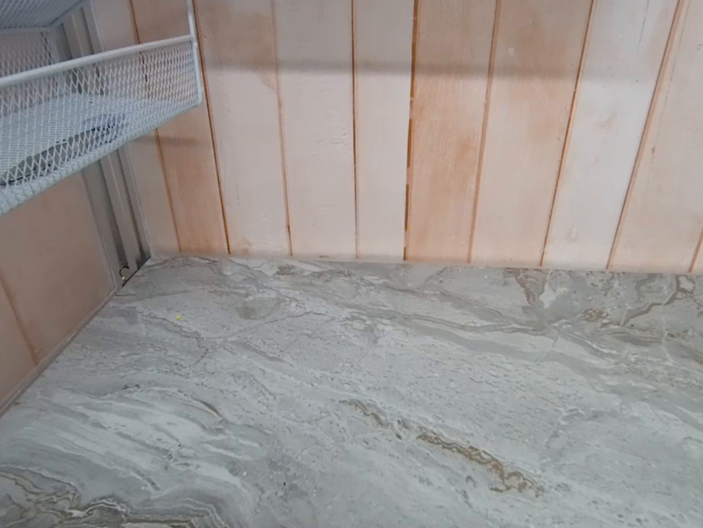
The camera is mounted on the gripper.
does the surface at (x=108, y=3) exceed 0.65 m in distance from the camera no
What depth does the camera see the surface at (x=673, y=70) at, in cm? around 42.0 cm
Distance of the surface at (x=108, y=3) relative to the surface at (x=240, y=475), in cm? around 39.4 cm
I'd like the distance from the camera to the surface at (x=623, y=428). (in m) around 0.280 m
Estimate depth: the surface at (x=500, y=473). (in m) around 0.255 m
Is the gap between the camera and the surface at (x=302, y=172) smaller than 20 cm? no
